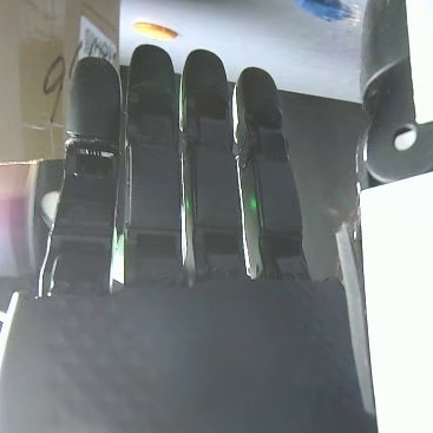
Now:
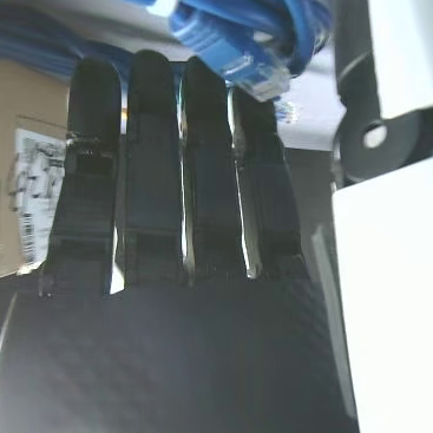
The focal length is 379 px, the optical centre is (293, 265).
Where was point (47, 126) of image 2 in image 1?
[103, 23]
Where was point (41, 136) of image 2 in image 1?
[99, 31]
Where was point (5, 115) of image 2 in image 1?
out of view
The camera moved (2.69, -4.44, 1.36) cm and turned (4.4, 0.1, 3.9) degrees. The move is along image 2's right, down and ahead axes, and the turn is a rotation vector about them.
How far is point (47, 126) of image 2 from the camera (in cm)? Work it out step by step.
Same point in image 1: (103, 23)
Lens distortion: too large to triangulate
Depth by eye ≈ 25.9 cm
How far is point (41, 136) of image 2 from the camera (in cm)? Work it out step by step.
Same point in image 1: (99, 31)
Lens distortion: too large to triangulate
Depth by eye ≈ 25.2 cm
